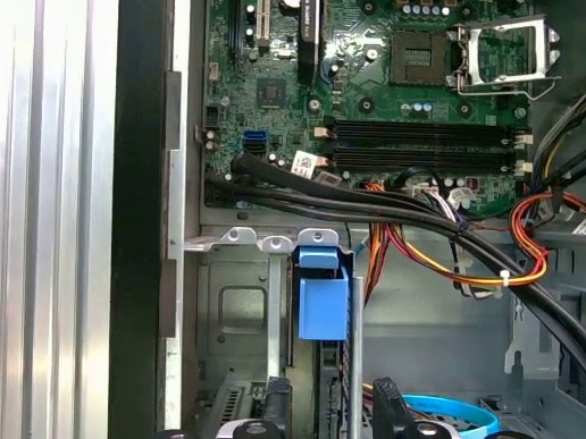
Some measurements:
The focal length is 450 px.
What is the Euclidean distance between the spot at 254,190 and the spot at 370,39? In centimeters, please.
15.7 centimeters

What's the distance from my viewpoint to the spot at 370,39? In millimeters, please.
337 millimeters

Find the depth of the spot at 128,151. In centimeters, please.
17.7 centimeters

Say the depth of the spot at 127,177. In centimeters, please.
17.7 centimeters

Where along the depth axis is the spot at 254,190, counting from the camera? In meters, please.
0.276 meters

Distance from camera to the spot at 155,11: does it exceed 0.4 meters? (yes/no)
no

